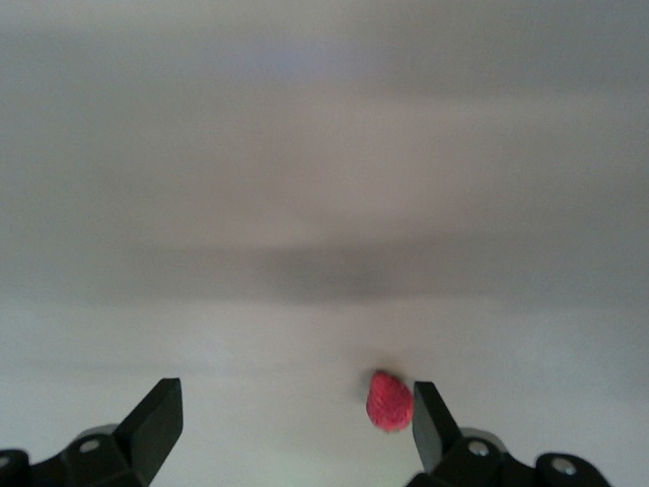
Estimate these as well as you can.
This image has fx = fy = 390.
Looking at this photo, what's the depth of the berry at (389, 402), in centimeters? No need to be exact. about 25 cm
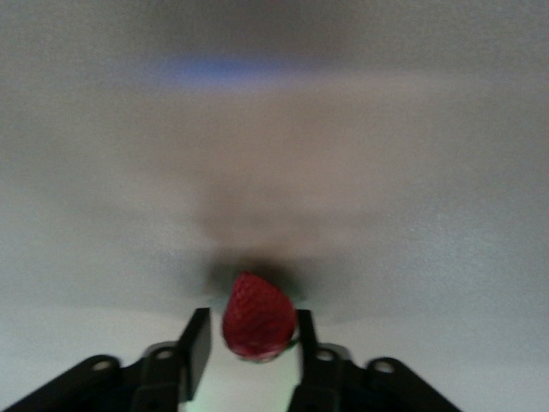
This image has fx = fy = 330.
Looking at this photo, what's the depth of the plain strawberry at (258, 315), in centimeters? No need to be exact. about 13 cm
